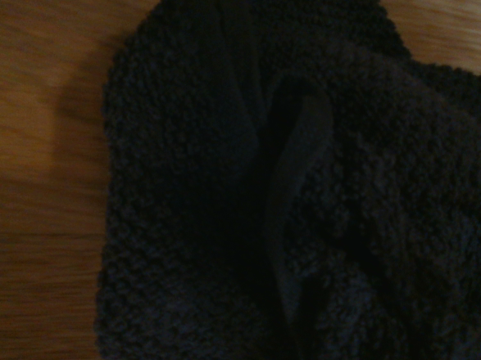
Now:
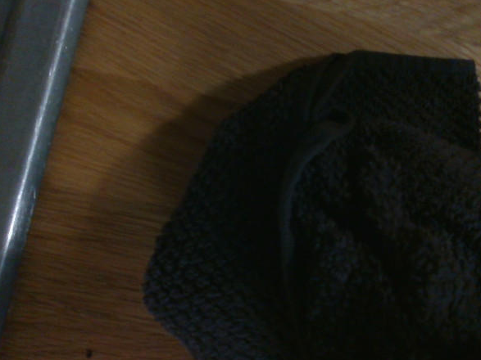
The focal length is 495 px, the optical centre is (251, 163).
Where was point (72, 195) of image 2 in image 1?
out of view
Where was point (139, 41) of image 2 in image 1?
out of view
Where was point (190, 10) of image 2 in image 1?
out of view
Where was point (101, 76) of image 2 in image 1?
out of view
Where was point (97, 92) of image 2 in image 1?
out of view
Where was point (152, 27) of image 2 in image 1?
out of view
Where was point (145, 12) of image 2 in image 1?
out of view
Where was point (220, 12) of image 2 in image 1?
out of view
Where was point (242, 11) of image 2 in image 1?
out of view
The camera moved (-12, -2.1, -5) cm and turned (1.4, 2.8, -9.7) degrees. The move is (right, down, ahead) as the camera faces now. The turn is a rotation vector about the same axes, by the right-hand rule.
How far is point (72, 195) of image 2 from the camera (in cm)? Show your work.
Same point in image 1: out of view, so can't triangulate
Estimated depth ≈ 19.5 cm
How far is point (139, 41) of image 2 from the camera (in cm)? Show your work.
Same point in image 1: out of view, so can't triangulate
Estimated depth ≈ 20.1 cm
